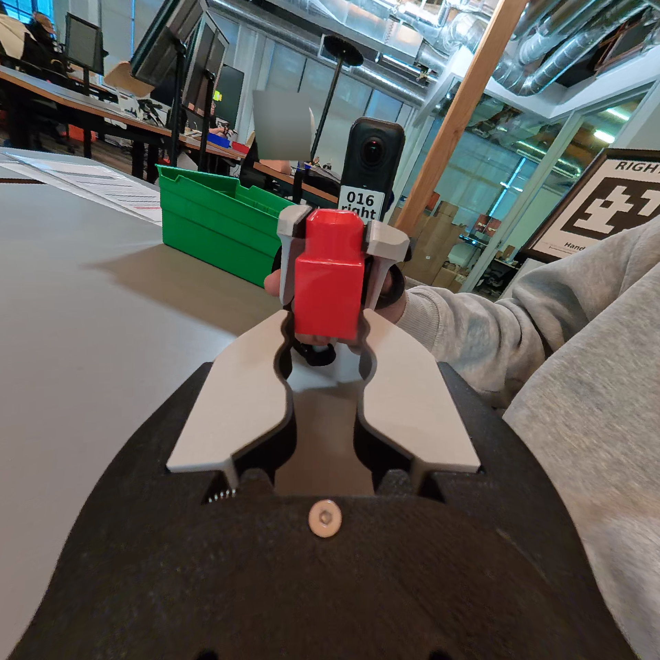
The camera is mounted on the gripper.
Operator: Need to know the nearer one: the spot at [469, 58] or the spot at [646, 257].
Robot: The spot at [646, 257]
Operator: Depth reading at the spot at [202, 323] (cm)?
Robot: About 28.3 centimeters
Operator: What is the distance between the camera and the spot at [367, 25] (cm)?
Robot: About 385.5 centimeters
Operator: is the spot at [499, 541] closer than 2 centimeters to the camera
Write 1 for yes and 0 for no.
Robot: 0
